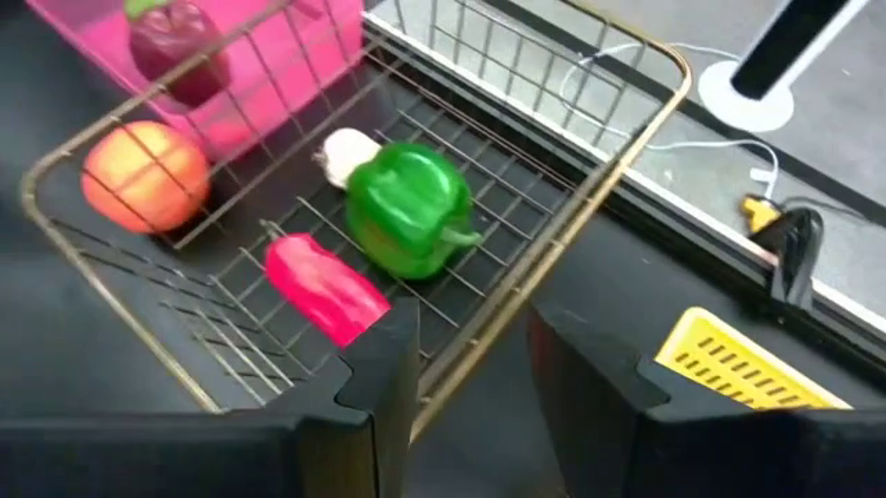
The correct sideways move for the gripper to line up with the red chilli near (x=326, y=288) is to the left.
Best lateral move for the gripper to line up with the garlic near (x=346, y=150): left.
Horizontal side of the fingertips where the green pepper near (x=404, y=208) appears: left
the on-screen vertical direction for getting the green pepper near (x=404, y=208) to the red chilli near (x=326, y=288) is down
Vertical direction of the garlic near (x=346, y=150) from the red chilli near (x=326, y=288) in the frame: up
